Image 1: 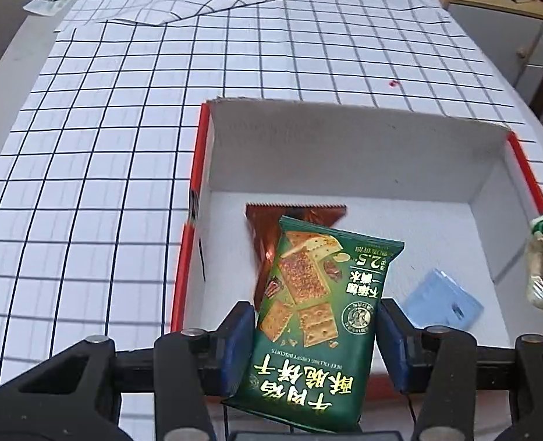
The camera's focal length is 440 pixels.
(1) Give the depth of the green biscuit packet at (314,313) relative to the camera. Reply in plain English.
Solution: The green biscuit packet at (314,313) has a depth from the camera of 150 mm.
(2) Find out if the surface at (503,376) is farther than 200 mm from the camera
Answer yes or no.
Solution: No
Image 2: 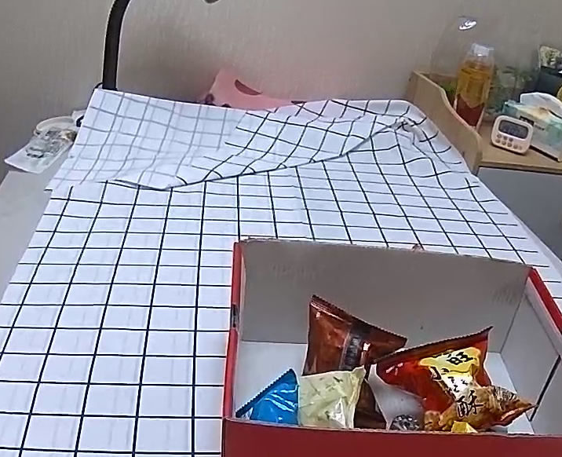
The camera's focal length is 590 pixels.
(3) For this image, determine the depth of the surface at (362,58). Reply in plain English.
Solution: From the lens, the surface at (362,58) is about 1238 mm away.
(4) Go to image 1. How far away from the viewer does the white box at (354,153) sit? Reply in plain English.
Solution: The depth of the white box at (354,153) is 384 mm.
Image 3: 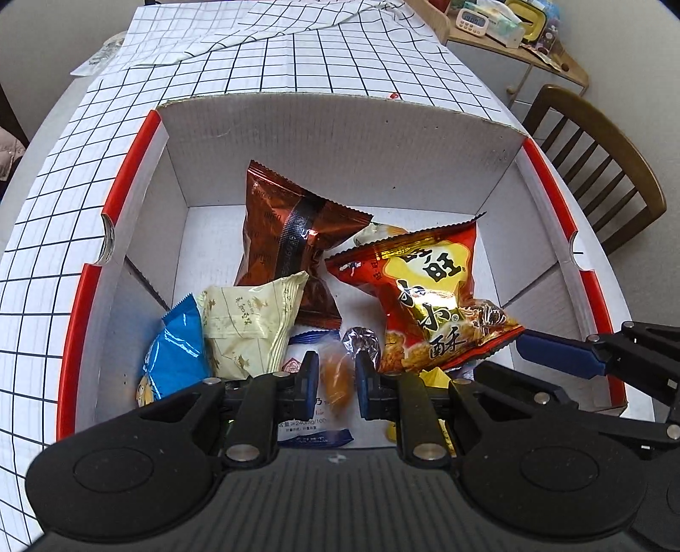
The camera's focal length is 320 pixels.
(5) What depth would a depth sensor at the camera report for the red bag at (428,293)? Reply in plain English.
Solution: The camera is separated from the red bag at (428,293) by 162 mm.
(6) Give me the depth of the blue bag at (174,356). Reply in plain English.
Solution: The image puts the blue bag at (174,356) at a depth of 149 mm.
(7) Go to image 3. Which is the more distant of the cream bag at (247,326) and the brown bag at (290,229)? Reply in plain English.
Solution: When the cream bag at (247,326) and the brown bag at (290,229) are compared by camera distance, the farther is the brown bag.
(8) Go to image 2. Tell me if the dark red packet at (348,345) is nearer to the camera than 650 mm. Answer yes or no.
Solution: Yes
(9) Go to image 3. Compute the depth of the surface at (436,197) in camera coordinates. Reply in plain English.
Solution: In camera coordinates, the surface at (436,197) has a depth of 271 mm.
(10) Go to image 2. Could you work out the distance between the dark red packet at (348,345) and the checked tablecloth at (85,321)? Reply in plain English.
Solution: The vector from the dark red packet at (348,345) to the checked tablecloth at (85,321) has a length of 269 mm.
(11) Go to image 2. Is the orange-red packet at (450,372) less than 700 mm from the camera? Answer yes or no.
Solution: Yes
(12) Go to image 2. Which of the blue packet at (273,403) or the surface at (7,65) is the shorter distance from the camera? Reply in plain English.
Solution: The nearer to the camera, of the blue packet at (273,403) and the surface at (7,65), is the blue packet at (273,403).
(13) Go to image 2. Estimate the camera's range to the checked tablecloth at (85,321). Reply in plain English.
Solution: Looking through the camera, the checked tablecloth at (85,321) is about 564 mm away.
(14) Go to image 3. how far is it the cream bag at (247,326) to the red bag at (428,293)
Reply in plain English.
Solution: From the cream bag at (247,326) to the red bag at (428,293) it is 96 mm.
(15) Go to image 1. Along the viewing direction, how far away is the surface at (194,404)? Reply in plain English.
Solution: The depth at the surface at (194,404) is 73 mm.
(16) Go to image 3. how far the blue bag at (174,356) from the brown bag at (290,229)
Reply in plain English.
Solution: The distance separating the blue bag at (174,356) and the brown bag at (290,229) is roughly 98 mm.
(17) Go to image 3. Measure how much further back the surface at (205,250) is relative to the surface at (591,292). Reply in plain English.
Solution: The surface at (205,250) is more remote from the camera than the surface at (591,292) by 94 mm.
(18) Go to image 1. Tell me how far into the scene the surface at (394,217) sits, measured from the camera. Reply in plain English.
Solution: The camera sees the surface at (394,217) at a depth of 420 mm.
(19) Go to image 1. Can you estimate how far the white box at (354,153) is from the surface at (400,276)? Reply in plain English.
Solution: The distance of the surface at (400,276) from the white box at (354,153) is about 119 mm.
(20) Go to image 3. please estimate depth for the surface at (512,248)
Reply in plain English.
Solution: The z-distance from the camera to the surface at (512,248) is 233 mm.
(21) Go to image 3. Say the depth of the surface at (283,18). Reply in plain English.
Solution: From where the picture was taken, the surface at (283,18) is about 483 mm away.
